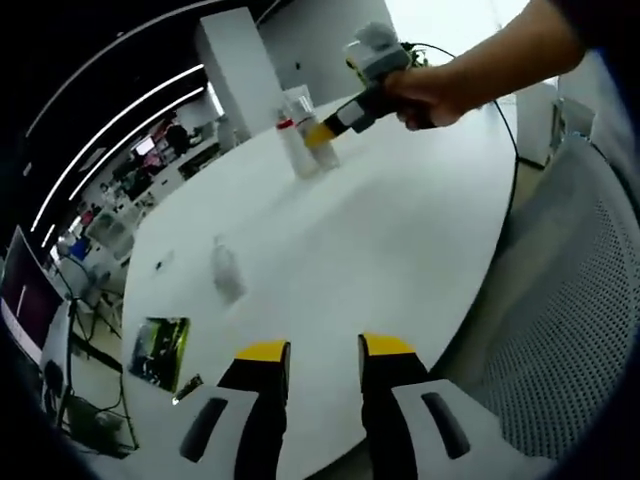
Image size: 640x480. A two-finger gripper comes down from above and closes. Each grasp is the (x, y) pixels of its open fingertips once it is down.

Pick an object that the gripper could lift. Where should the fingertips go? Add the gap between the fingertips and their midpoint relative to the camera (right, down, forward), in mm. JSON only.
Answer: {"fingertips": [[212, 278], [248, 260]], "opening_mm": 66, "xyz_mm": [-136, 44, 285]}

